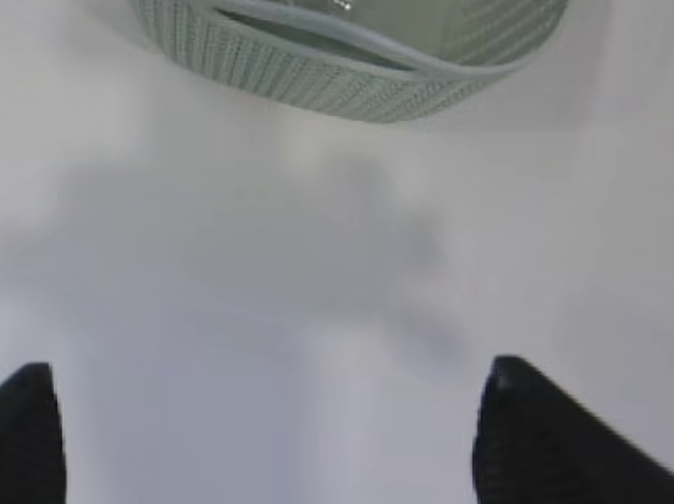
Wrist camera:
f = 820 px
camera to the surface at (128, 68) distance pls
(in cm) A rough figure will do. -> 31 centimeters
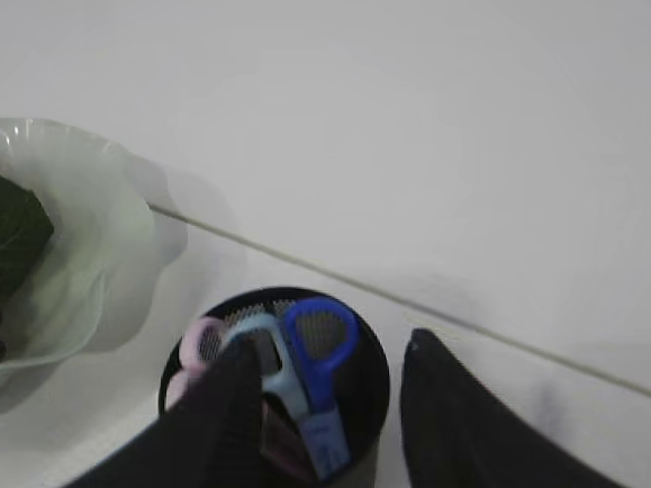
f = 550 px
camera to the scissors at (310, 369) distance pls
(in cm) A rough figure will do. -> 20 centimeters
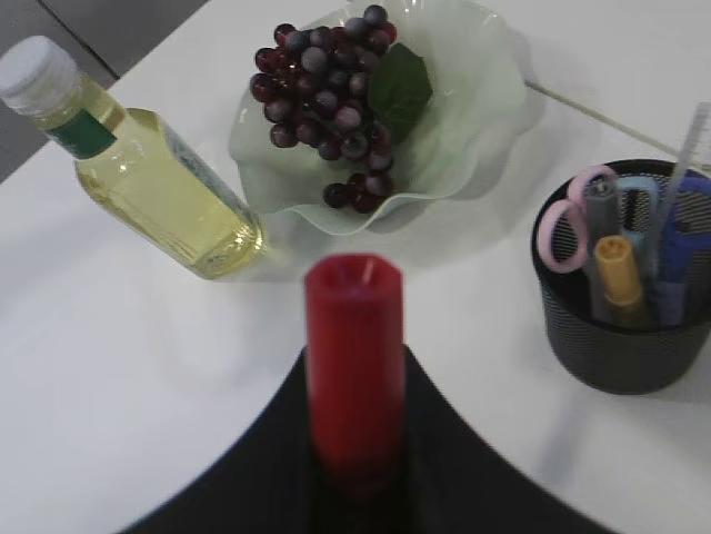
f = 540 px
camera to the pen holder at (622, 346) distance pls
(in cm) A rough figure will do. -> 23 centimeters
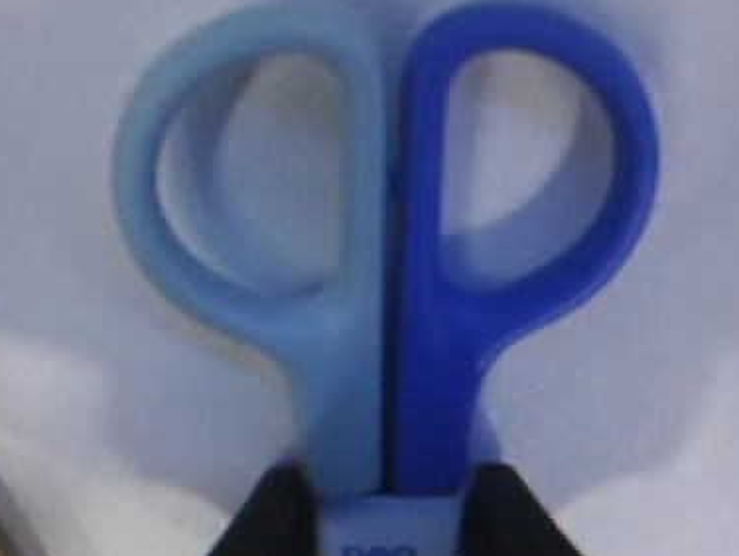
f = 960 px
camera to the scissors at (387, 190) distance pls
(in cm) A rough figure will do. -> 9 centimeters
